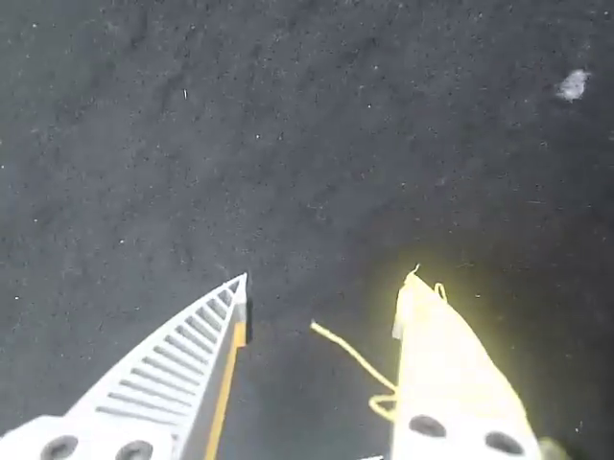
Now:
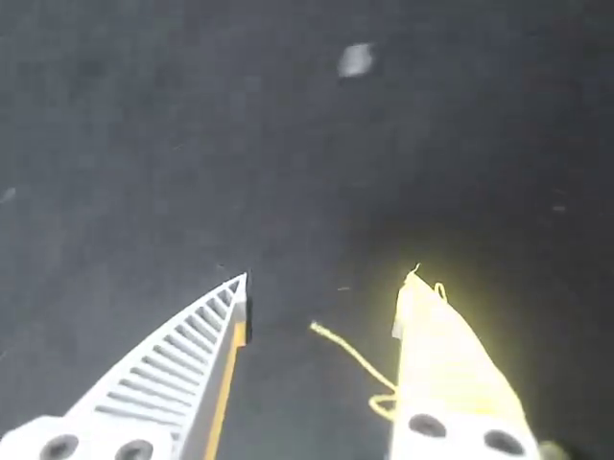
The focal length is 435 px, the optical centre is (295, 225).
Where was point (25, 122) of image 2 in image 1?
[227, 22]
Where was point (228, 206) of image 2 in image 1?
[398, 174]
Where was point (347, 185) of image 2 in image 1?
[526, 195]
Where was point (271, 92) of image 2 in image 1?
[487, 78]
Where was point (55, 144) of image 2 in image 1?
[249, 55]
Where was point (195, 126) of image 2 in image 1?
[396, 86]
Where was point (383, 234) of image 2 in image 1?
[542, 254]
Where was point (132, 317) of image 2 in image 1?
[261, 248]
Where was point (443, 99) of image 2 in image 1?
out of view
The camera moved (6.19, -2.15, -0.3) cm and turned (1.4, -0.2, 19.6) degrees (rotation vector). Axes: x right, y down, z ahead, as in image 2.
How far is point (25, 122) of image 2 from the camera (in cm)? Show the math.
Same point in image 1: (227, 22)
Lens distortion: small
Corrected for the turn = (227, 22) rotated by (-1.4, 0.2, -19.6) degrees = (168, 69)
Parallax in x = 168 - 25 = 143 px
Pixels from centre = 168 - 295 = -127 px
Depth = (focal length · move right - pixels from centre · move ahead) / parallax = (435 · 6.19 - (-127) · (-0.3)) / 143 = (2692.65 - 38.1) / 143 = 2654.55 / 143 = 18.6 cm
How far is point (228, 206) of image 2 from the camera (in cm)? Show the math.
Same point in image 1: (398, 174)
Lens distortion: small
Corrected for the turn = (398, 174) rotated by (-1.4, 0.2, -19.6) degrees = (378, 153)
Parallax in x = 378 - 228 = 150 px
Pixels from centre = 378 - 295 = 83 px
Depth = (focal length · move right - pixels from centre · move ahead) / parallax = (435 · 6.19 - 83 · (-0.3)) / 150 = (2692.65 - (-24.9)) / 150 = 2717.55 / 150 = 18.1 cm
